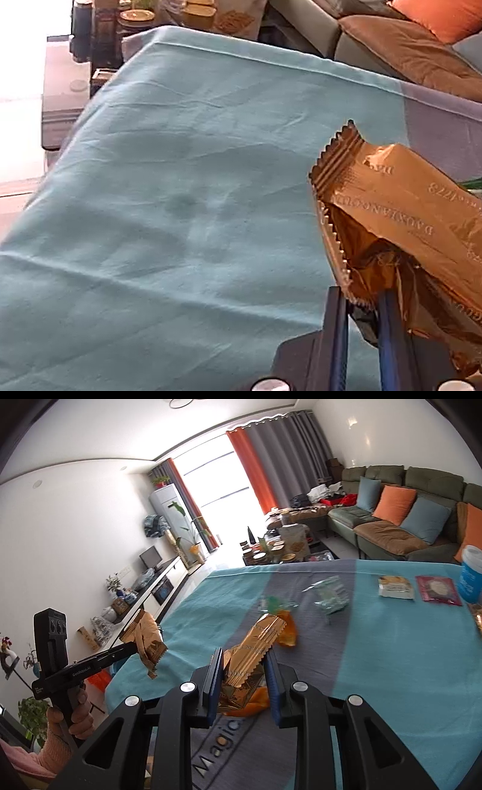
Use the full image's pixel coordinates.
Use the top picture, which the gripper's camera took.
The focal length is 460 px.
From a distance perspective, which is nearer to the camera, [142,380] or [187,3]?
[142,380]

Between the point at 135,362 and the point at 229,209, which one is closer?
the point at 135,362

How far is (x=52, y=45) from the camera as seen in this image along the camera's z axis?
1046 mm

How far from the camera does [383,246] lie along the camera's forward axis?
128 millimetres

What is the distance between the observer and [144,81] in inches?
12.63

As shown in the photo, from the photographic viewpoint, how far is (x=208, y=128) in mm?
281

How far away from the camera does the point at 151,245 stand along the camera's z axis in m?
0.208

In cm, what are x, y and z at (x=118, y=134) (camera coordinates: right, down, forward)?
(-7.7, -3.6, 27.3)

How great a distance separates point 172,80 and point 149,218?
0.136 metres

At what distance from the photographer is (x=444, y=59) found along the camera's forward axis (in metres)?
1.472

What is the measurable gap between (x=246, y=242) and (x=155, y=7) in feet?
3.133

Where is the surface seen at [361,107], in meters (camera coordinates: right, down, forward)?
(0.090, -0.067, 0.334)

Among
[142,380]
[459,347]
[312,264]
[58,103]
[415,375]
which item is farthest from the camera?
[58,103]

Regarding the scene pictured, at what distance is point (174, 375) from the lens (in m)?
0.160

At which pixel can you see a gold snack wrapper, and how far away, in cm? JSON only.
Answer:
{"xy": [444, 259], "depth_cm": 12.4}

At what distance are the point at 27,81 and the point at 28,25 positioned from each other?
0.578 meters

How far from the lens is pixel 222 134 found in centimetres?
28.0

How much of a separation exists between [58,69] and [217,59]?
75.2cm
